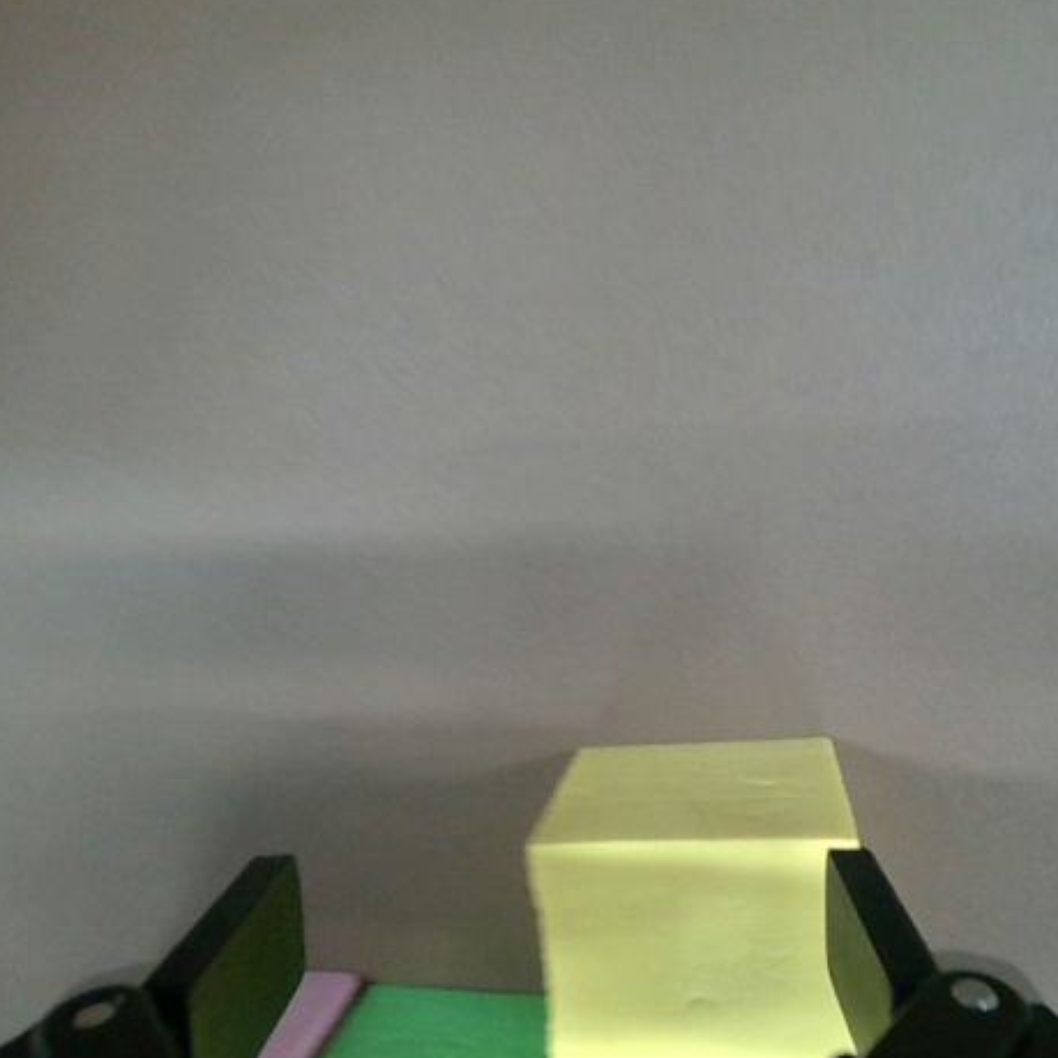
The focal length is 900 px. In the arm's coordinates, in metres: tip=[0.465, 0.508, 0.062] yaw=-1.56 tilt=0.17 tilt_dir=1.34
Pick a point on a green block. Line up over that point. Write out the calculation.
Green block: pixel (411, 1040)
Going straight down, the gripper lands at: (564, 867)
Error right in the picture ≈ -0.049 m
Error up in the picture ≈ -0.066 m
Picture right, in the arm's axes = (cos(yaw), sin(yaw)) = (cos(-1.56), sin(-1.56)) = (0.011, -1.000)
Picture up, in the arm's axes = (-sin(yaw), cos(yaw)) = (1.000, 0.011)
Move = error right × picture right + error up × picture up = -0.049 × (0.011, -1.000) + (-0.066) × (1.000, 0.011) = (-0.067, 0.048) m
Target = tip + move = (0.465, 0.508) + (-0.067, 0.048) = (0.398, 0.556) m
Length of the move = √((-0.067)² + 0.048²) = 0.082 m
Lined up before the move (within 0.02 m)? 0.082 ≥ 0.02, so no
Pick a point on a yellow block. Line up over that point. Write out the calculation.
Yellow block: pixel (676, 860)
Going straight down, the gripper lands at: (564, 867)
Error right in the picture ≈ 0.021 m
Error up in the picture ≈ 0.003 m
Picture right, in the arm's axes = (cos(yaw), sin(yaw)) = (cos(-1.56), sin(-1.56)) = (0.011, -1.000)
Picture up, in the arm's axes = (-sin(yaw), cos(yaw)) = (1.000, 0.011)
Move = error right × picture right + error up × picture up = 0.021 × (0.011, -1.000) + 0.003 × (1.000, 0.011) = (0.003, -0.021) m
Target = tip + move = (0.465, 0.508) + (0.003, -0.021) = (0.468, 0.487) m
Length of the move = √(0.003² + (-0.021)²) = 0.021 m
Lined up before the move (within 0.02 m)? 0.021 ≥ 0.02, so no
